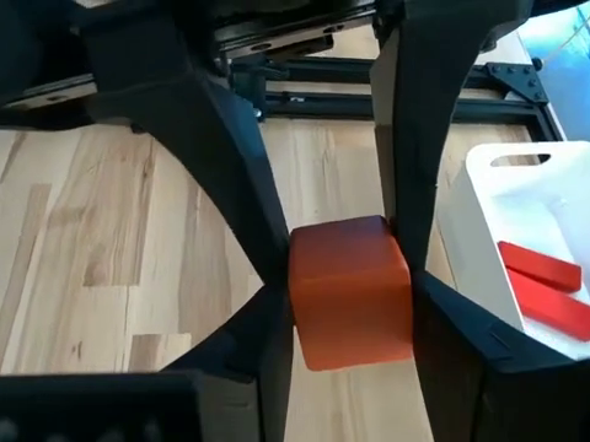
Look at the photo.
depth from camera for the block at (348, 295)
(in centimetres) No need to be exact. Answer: 11 centimetres
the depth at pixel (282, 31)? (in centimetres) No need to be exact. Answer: 11 centimetres
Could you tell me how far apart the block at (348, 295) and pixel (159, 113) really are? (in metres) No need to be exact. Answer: 0.07 metres
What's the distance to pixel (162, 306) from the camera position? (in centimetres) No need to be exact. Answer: 32 centimetres
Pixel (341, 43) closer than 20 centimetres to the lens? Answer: no
